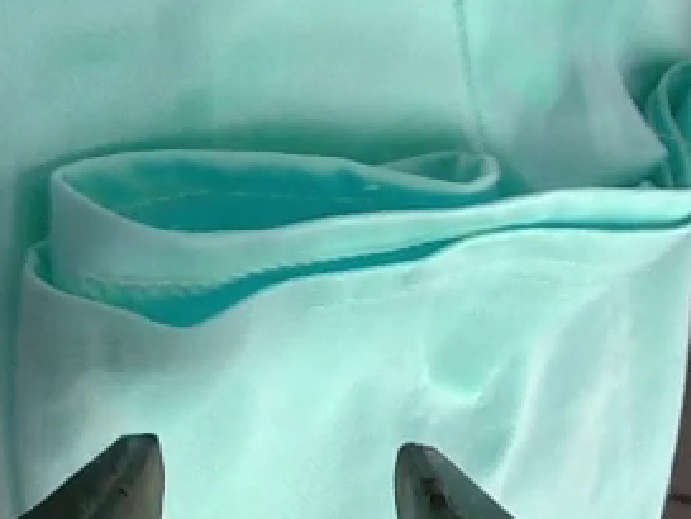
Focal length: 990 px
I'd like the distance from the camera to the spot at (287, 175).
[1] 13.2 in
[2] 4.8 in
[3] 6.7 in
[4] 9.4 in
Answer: [3]
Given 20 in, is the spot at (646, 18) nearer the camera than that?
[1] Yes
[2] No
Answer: [1]
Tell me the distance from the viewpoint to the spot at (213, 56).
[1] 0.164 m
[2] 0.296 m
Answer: [1]
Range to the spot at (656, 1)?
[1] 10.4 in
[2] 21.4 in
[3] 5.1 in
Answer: [1]
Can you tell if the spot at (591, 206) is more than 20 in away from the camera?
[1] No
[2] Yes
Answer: [1]
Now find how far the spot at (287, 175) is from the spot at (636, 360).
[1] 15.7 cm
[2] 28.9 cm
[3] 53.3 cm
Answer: [1]
